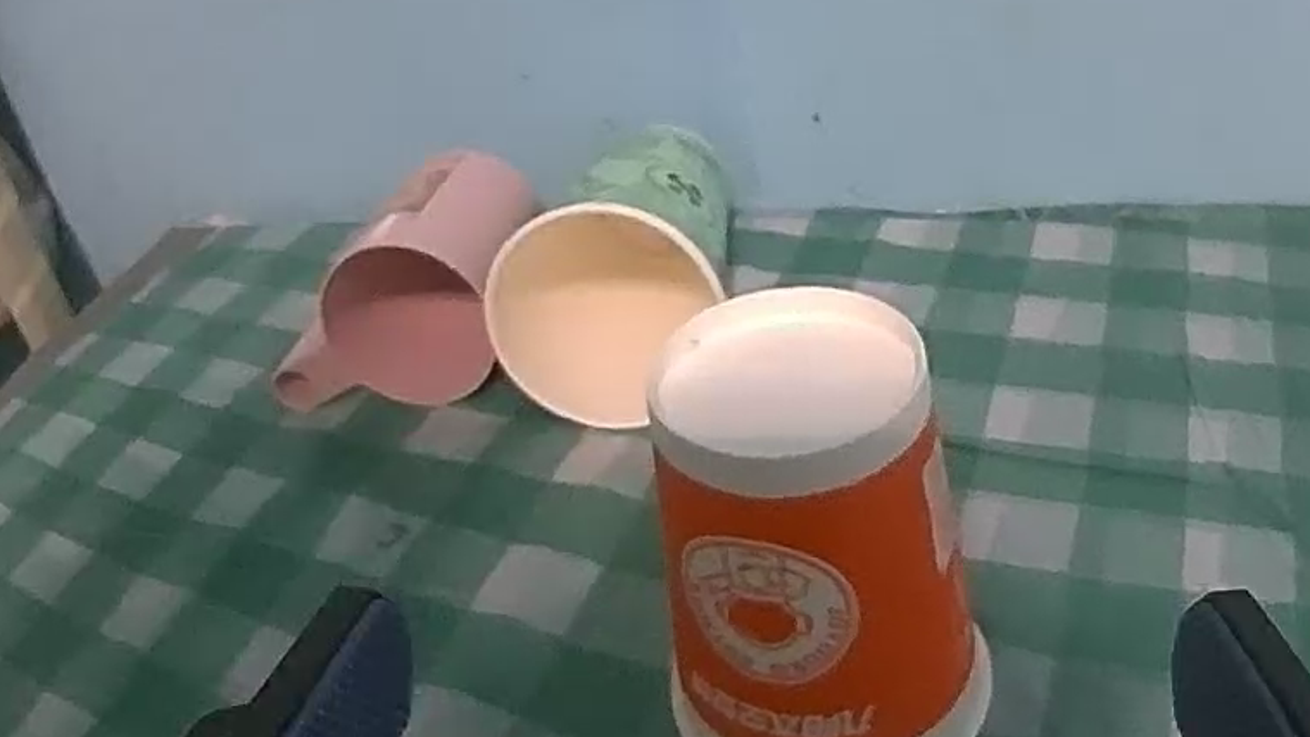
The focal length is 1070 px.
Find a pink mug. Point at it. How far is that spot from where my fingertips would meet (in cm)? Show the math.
Where the fingertips would meet: pixel (804, 616), depth: about 12.9 cm
Pink mug: pixel (415, 299), depth: about 43.2 cm
Ahead = object depth - fingertip depth = 43.2 - 12.9 = 30.3 cm
Right of the fingertips: about -16.2 cm
Down from the fingertips: about -4.6 cm
Total distance = sqrt(ahead^2 + right^2 + down^2) = sqrt(30.3^2 + (-16.2)^2 + (-4.6)^2) = 34.7 cm
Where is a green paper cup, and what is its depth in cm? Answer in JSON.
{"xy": [613, 308], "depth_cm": 39.3}
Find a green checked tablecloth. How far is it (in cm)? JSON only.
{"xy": [1184, 409], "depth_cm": 35.5}
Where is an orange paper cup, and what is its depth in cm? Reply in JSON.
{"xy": [813, 568], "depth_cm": 21.0}
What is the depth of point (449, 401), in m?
0.40
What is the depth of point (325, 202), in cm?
56.0
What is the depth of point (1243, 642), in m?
0.10
